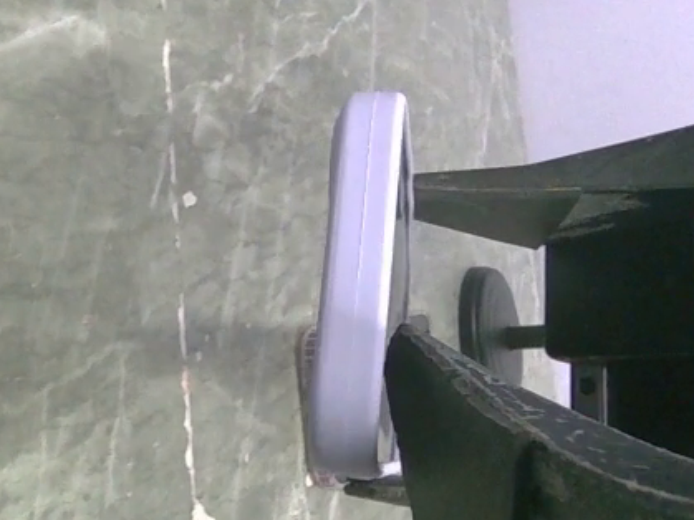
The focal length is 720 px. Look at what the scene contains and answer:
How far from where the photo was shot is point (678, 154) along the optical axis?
0.199 meters

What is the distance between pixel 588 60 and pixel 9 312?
2.566 ft

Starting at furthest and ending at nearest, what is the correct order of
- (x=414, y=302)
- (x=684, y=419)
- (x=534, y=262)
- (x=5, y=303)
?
(x=534, y=262)
(x=414, y=302)
(x=684, y=419)
(x=5, y=303)

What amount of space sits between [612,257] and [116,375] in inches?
6.26

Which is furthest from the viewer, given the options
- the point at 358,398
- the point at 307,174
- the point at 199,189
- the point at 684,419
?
the point at 307,174

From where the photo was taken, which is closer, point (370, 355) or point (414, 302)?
point (370, 355)

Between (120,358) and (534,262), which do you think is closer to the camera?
(120,358)

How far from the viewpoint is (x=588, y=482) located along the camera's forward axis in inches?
2.98

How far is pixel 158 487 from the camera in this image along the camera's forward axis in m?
0.238

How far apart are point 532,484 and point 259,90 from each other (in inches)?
10.68

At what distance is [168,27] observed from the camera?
0.273m

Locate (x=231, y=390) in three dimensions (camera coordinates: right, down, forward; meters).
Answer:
(-0.047, 0.052, 0.282)

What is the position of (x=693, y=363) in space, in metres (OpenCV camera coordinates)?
(0.093, 0.028, 0.217)

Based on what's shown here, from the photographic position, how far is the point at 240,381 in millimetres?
290

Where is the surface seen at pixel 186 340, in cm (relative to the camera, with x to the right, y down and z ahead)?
(-6.0, 3.0, 26.0)

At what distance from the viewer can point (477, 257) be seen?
602 millimetres

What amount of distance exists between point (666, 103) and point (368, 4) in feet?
1.535

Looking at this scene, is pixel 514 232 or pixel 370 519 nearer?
pixel 514 232

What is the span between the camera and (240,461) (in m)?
0.283

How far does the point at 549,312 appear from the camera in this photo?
0.250 metres

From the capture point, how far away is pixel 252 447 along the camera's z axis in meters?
0.290

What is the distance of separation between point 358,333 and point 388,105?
1.71 inches

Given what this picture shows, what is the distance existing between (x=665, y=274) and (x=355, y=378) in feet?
0.437
